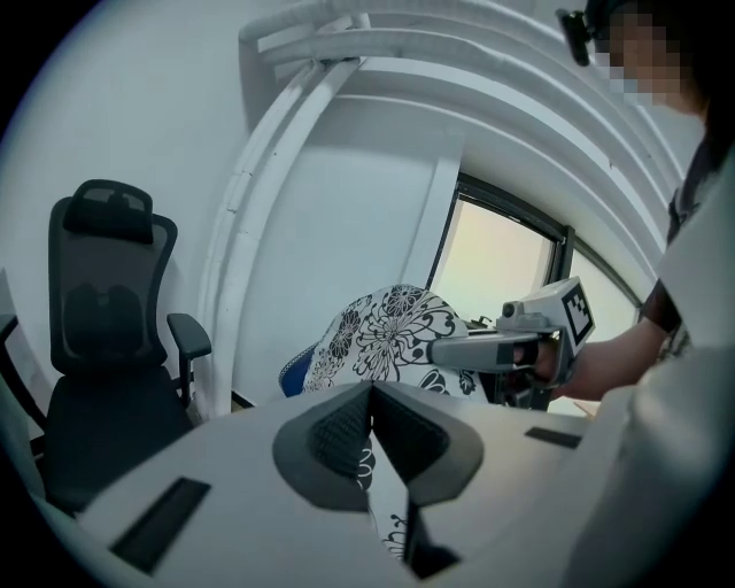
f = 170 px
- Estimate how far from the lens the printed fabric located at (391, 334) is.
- 19 cm
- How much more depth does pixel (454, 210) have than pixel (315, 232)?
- 19 cm
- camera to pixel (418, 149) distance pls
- 62 cm
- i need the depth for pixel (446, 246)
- 93 cm
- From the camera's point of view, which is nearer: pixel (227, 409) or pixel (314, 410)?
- pixel (314, 410)
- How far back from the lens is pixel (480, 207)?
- 83 cm
